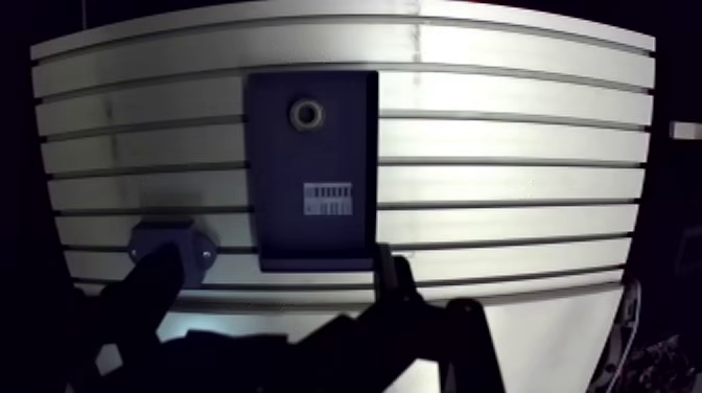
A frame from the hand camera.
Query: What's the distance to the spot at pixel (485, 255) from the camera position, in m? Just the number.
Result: 0.461
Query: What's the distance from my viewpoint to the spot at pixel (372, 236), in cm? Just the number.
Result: 42.7
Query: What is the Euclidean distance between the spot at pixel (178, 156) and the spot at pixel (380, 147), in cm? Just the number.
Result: 22.2
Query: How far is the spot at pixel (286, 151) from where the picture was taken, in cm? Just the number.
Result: 41.0
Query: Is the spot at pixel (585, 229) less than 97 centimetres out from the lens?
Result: Yes.
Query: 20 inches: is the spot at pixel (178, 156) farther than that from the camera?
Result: No.
